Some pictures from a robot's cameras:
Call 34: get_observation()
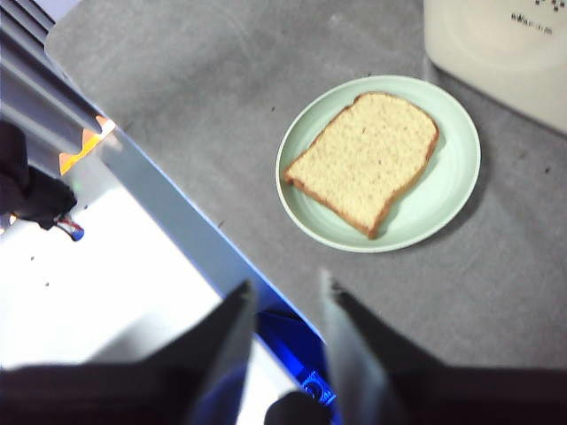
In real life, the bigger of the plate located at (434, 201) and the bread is the plate.
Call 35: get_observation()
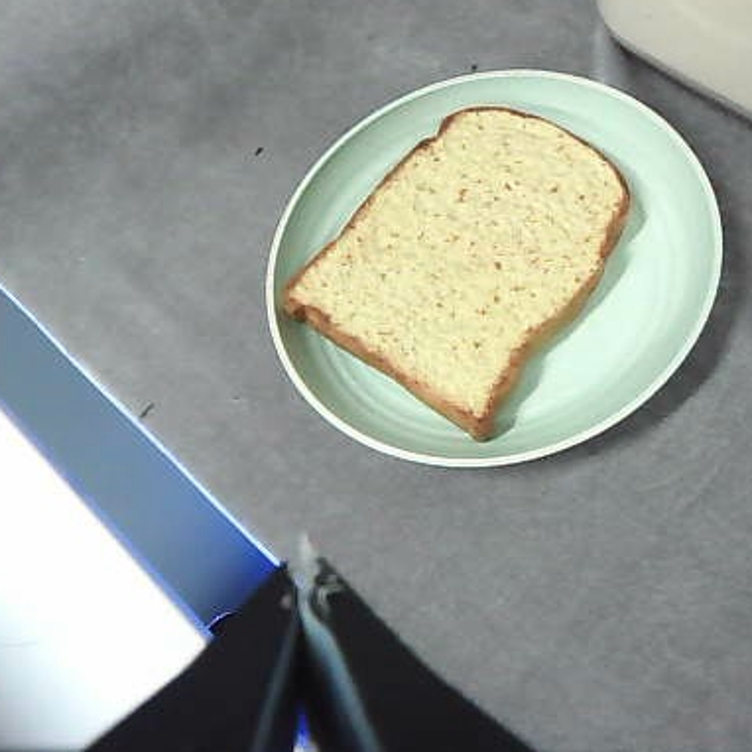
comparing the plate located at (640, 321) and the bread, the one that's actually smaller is the bread.
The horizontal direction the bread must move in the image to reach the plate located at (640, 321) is right.
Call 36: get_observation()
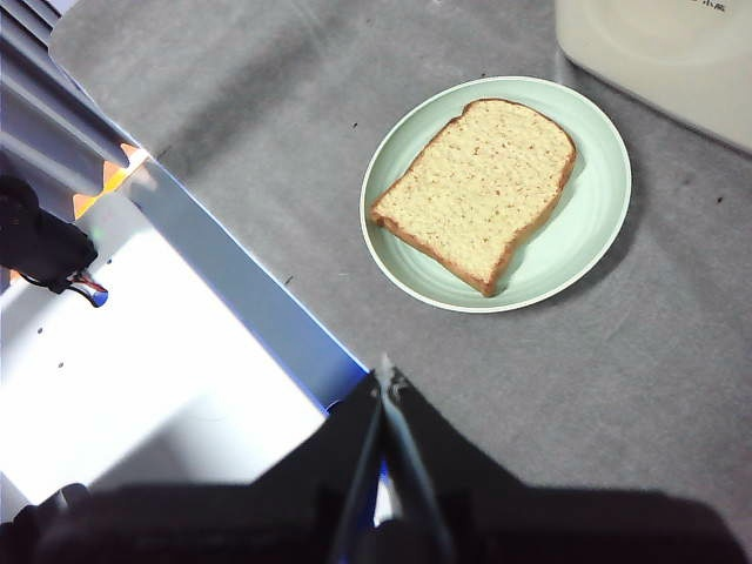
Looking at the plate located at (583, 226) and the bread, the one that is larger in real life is the plate.
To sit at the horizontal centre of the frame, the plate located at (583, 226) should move left.
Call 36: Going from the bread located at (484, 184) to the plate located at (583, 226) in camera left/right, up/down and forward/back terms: 6.8 cm right, 3.3 cm down and 1.6 cm back.
